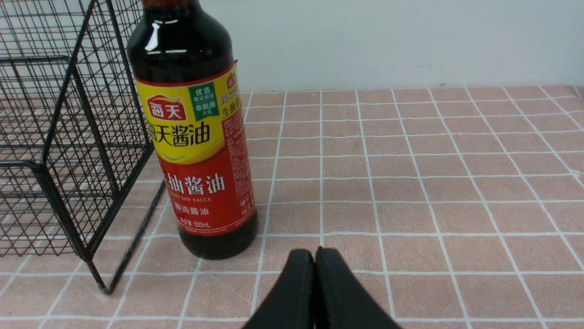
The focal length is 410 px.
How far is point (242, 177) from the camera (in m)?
0.308
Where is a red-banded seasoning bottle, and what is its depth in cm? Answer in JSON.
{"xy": [183, 63], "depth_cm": 23.9}
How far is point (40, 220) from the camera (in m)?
0.385
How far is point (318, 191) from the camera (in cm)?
40.6
